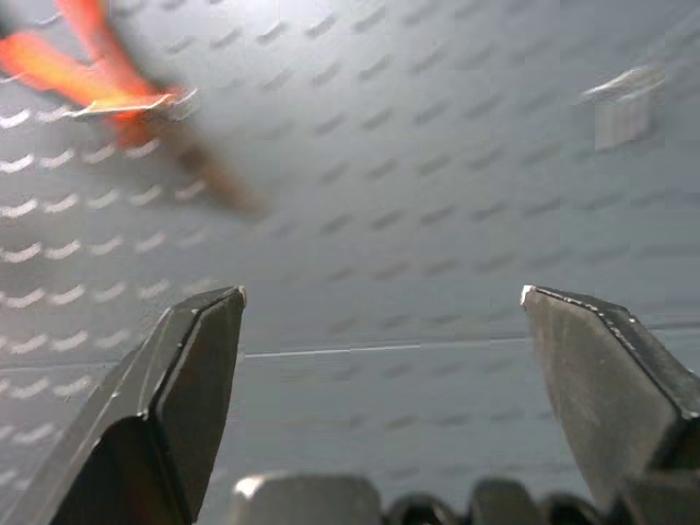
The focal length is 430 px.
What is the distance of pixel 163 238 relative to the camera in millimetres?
220

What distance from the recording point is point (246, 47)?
0.21 metres

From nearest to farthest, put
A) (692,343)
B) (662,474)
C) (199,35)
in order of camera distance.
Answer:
(662,474) → (692,343) → (199,35)

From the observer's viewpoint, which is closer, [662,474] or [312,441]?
[662,474]

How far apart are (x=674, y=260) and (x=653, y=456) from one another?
15.6cm

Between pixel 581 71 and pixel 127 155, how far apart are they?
0.732 feet

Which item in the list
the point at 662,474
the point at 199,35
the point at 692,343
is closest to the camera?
the point at 662,474

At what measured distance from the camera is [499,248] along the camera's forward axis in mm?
195

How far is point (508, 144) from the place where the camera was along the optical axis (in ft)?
0.64

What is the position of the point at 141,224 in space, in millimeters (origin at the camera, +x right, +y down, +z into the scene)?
(-107, -21, 222)

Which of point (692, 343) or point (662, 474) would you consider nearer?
point (662, 474)

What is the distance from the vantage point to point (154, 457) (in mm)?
62

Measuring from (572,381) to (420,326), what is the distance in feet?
0.39

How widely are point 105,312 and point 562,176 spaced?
0.24 metres

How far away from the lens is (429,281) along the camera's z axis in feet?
0.66

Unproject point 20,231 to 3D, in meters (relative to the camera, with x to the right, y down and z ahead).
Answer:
(-0.181, -0.019, 0.235)

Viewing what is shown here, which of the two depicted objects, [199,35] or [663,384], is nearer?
[663,384]

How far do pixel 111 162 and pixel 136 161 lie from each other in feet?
0.05

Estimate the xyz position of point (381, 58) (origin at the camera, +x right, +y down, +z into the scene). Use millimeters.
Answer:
(16, -99, 204)

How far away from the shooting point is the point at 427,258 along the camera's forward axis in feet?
0.66

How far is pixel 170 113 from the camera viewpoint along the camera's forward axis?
0.702ft

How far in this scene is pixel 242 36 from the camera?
0.696 ft

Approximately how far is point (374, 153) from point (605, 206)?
0.10m
